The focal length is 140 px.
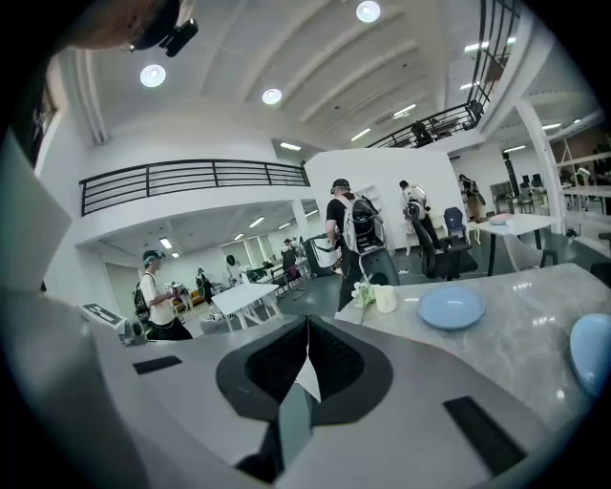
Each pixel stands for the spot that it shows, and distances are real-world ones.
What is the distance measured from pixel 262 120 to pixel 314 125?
8.939 feet

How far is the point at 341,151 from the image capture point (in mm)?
3758

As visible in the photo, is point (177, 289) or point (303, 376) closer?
point (303, 376)

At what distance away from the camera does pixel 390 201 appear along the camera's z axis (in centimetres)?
326.3

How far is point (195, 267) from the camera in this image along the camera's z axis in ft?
17.98

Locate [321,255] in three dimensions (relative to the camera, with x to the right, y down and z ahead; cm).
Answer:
(31.8, 23.3, 369.1)

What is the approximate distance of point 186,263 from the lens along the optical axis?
5.25 m

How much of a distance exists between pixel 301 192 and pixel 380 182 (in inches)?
95.24

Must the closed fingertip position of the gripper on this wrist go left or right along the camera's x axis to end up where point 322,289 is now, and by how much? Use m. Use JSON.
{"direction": "right", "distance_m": 0.291}

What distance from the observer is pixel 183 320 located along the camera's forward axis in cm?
367.6

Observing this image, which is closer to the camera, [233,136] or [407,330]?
[407,330]

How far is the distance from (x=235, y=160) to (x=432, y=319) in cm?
440.8

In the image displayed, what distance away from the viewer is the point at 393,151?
292.9 centimetres

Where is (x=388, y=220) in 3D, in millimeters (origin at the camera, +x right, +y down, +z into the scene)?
(2036, -678, 3411)

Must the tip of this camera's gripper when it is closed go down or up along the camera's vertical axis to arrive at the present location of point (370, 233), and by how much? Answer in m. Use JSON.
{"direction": "up", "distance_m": 0.168}

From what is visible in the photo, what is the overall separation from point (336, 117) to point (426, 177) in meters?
5.20

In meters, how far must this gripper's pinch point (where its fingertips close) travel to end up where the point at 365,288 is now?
0.67

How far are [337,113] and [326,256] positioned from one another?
20.699 ft

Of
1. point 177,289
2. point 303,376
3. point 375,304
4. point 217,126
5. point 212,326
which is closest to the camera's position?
point 303,376

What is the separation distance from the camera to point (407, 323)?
426mm

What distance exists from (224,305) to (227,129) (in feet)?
15.57

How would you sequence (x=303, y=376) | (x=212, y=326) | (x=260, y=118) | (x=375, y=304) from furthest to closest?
1. (x=260, y=118)
2. (x=212, y=326)
3. (x=375, y=304)
4. (x=303, y=376)

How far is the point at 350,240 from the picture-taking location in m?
1.16

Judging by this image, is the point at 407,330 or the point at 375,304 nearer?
the point at 407,330

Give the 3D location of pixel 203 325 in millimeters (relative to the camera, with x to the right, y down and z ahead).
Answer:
(-2213, 1660, 2419)

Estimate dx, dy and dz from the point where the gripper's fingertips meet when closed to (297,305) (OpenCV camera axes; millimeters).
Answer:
(-214, 1071, 2535)

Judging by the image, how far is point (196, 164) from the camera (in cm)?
257.2
